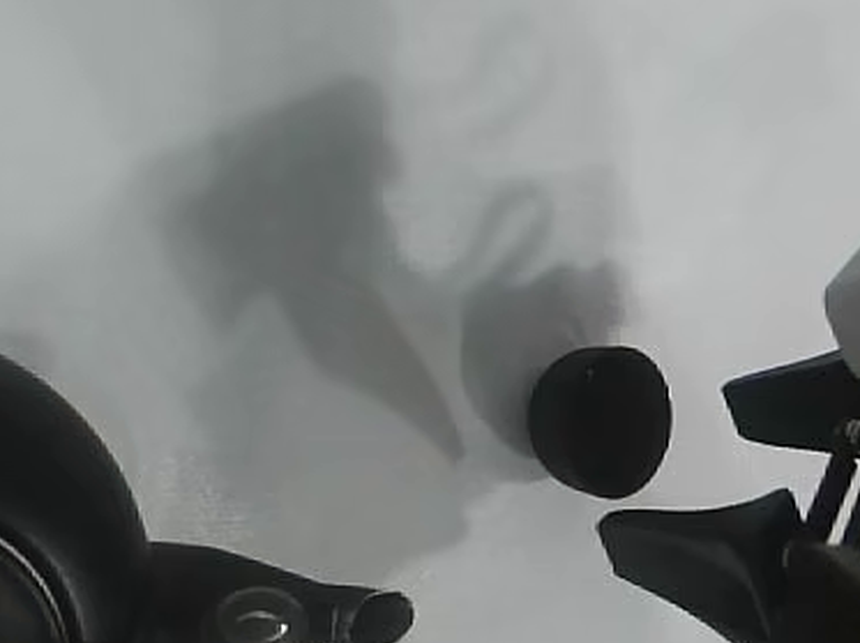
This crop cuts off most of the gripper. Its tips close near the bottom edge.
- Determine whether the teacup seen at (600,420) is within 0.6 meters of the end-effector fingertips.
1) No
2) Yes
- 2
